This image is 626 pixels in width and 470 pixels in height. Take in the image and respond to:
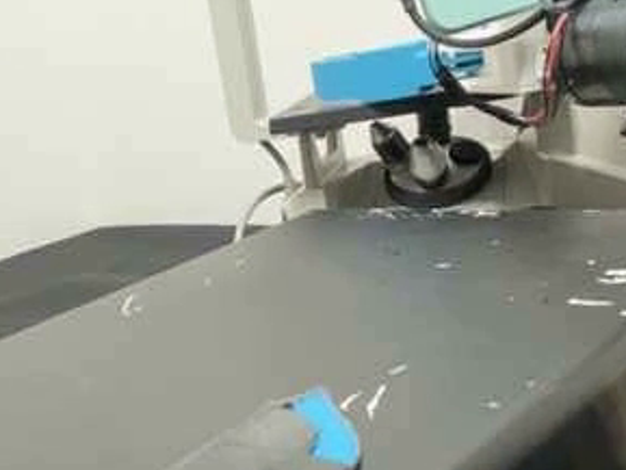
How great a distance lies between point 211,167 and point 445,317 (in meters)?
0.85

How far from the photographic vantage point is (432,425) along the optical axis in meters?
0.28

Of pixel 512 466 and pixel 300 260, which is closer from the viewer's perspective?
pixel 512 466

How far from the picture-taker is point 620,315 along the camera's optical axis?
1.131 feet

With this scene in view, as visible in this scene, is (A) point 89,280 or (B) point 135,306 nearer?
(B) point 135,306

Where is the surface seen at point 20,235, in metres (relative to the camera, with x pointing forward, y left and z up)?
(1.258, 0.389, 0.002)

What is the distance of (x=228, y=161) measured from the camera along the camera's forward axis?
117.8 cm

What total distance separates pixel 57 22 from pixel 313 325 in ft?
3.26

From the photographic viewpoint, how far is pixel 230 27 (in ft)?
2.28

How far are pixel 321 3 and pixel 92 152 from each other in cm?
42.6

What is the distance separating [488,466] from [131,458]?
0.10 meters

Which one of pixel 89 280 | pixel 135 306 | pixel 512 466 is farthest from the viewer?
pixel 89 280

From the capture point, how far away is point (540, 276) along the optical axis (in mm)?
398

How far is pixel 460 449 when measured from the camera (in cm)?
26.1

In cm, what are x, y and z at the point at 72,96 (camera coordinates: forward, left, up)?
(128.6, 32.2, 18.7)

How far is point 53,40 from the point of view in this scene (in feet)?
4.19

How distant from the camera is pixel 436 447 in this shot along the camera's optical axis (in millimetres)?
265

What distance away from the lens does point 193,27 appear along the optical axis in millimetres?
1153

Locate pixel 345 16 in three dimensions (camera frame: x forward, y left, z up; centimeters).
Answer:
(101.5, -3.0, 21.9)

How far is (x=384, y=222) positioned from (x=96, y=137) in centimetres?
83.8

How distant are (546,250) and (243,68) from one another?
0.33 m

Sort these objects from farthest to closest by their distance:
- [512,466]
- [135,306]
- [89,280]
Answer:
[89,280] → [135,306] → [512,466]
